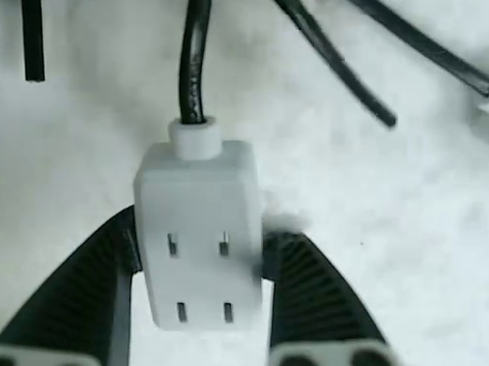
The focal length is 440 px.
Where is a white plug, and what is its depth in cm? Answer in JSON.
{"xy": [198, 212], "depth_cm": 11.0}
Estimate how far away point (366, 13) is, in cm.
13.4
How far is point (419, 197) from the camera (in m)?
0.163
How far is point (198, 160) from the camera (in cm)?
11.0
